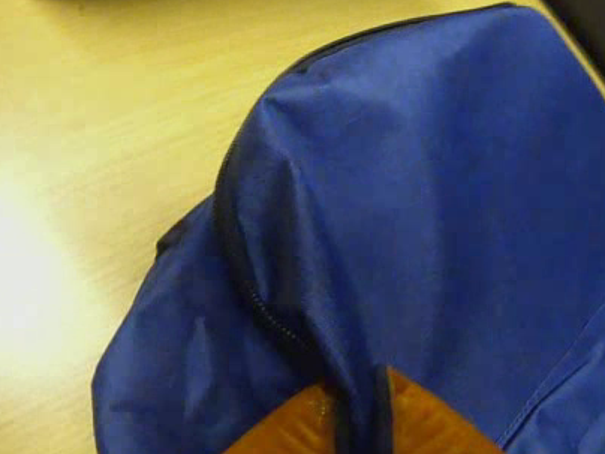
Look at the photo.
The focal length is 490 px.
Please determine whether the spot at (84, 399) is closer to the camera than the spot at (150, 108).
yep
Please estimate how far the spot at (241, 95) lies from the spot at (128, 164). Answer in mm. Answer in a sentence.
I get 70 mm.
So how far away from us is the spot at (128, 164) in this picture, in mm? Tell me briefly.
193 mm or so.
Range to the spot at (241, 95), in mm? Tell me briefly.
227 mm, roughly.
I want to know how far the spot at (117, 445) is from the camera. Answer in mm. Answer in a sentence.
The camera is 129 mm from the spot at (117, 445).
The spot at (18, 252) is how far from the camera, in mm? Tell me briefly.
164 mm.
